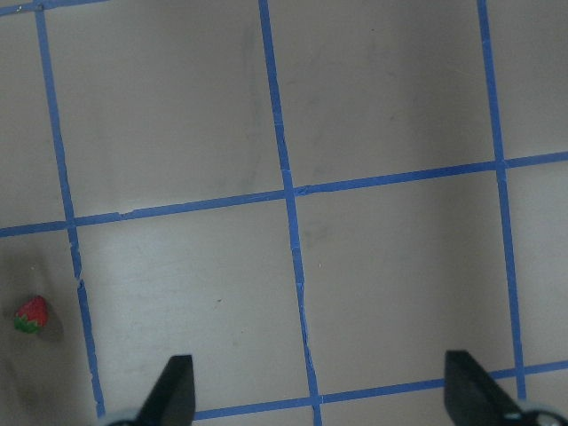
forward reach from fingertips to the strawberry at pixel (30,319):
26.2 cm.
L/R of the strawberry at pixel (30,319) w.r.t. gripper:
Left.
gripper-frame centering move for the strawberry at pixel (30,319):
28.3 cm left, 8.0 cm down.
